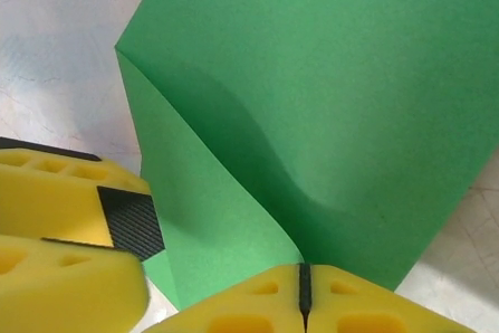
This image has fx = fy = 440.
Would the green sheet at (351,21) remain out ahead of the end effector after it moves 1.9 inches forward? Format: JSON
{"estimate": false}
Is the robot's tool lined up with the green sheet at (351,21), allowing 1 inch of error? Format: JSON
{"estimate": false}
